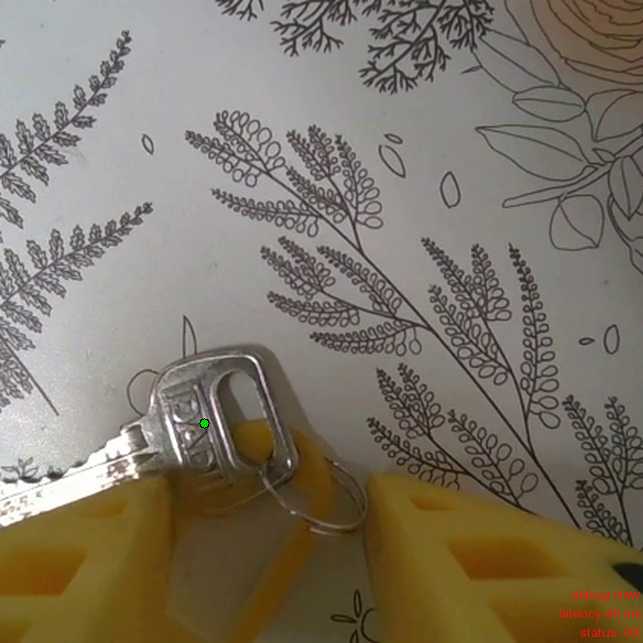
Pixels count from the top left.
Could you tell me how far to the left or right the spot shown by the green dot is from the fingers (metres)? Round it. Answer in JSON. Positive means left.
{"left_m": 0.01}
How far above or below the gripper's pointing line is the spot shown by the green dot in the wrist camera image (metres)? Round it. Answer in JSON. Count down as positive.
{"down_m": -0.01}
